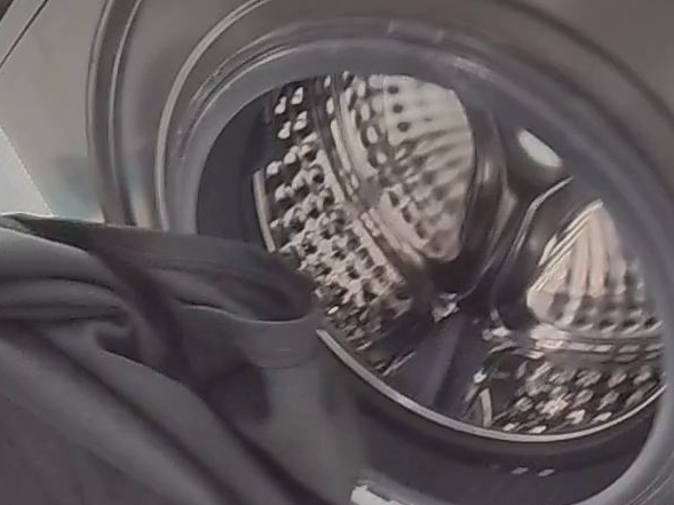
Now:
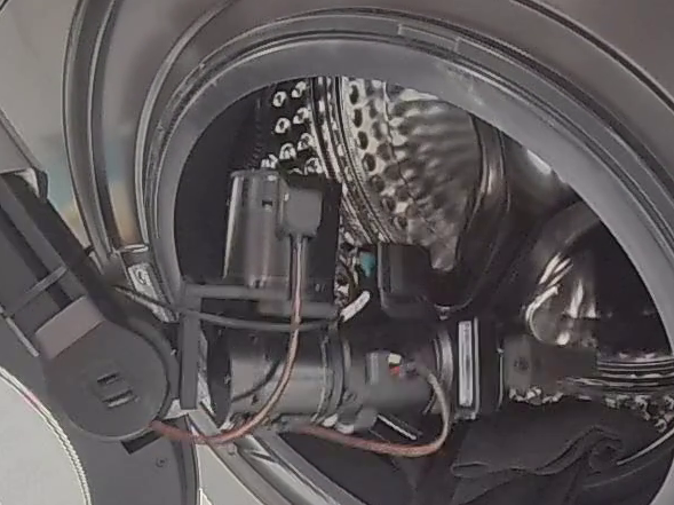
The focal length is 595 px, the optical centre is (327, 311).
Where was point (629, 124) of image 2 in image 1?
[593, 94]
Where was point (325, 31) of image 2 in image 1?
[325, 35]
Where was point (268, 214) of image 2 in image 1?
moved
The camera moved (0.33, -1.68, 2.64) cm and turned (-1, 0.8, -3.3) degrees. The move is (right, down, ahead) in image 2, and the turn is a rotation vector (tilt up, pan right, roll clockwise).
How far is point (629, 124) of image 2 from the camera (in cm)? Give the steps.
Match in image 1: (593, 94)
Lens distortion: too large to triangulate
Depth by eye ≈ 16.0 cm
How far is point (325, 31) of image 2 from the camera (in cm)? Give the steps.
Match in image 1: (325, 35)
Lens distortion: too large to triangulate
Depth by eye ≈ 20.1 cm
